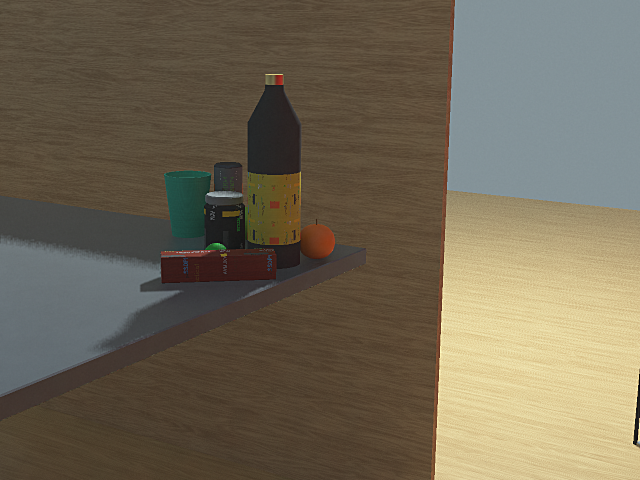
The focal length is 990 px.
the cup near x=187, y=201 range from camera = 6 ft
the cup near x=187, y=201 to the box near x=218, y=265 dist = 1 ft
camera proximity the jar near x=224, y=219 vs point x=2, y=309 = point x=2, y=309
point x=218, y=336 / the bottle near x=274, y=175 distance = 3 ft
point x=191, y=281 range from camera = 5 ft
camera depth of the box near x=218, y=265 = 5 ft
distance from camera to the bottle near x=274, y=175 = 5 ft
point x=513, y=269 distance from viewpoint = 14 ft
